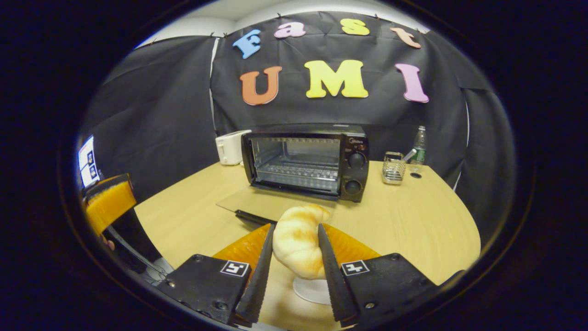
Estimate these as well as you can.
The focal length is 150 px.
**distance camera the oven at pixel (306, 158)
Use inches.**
25.4 in.

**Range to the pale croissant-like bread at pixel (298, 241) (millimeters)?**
112 mm.

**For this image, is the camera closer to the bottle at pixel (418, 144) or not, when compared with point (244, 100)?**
Yes.

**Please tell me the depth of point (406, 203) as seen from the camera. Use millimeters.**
348 mm.

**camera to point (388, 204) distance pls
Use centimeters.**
36.3 cm.

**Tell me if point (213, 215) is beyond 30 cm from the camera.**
Yes.

